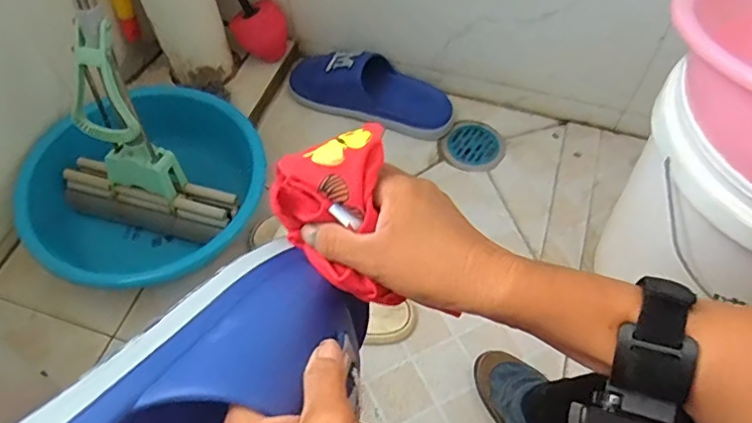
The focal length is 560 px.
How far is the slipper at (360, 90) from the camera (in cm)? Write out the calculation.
Edge pixels: (290, 72), (452, 117)
Real span across the line of sight ~ 29.3 cm
Apparent span = sqrt((452 - 290)**2 + (117 - 72)**2) = 168 px
Distance from the camera = focal length * real span / apparent span = 560 * 29.3 / 168 = 97.7 cm
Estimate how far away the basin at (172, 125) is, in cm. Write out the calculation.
Edge pixels: (14, 185), (264, 185)
Real span across the line of sight ~ 38.0 cm
Apparent span = 264 - 14 = 250 px
Distance from the camera = focal length * real span / apparent span = 560 * 38.0 / 250 = 85.1 cm
